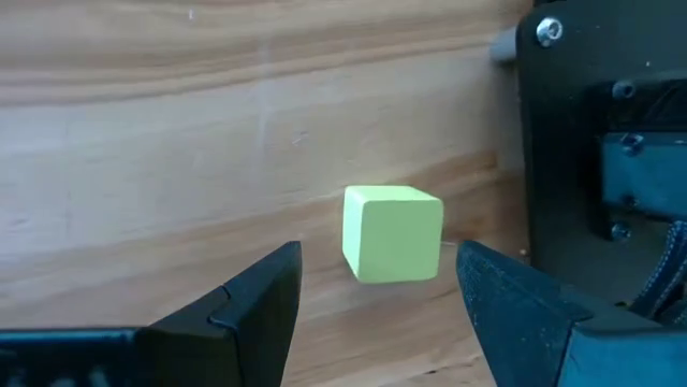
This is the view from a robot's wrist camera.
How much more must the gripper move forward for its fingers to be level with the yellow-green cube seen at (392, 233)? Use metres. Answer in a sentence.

In the pointing direction, the distance still to close between the jaws and the yellow-green cube seen at (392, 233) is 0.013 metres.

